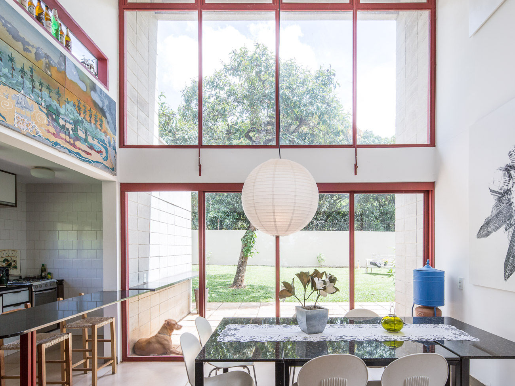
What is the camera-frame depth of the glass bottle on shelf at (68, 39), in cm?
384.0
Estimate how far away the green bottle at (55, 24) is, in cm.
360.9
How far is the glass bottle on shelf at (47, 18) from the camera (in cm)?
350.8
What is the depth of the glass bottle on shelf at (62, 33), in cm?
373.0
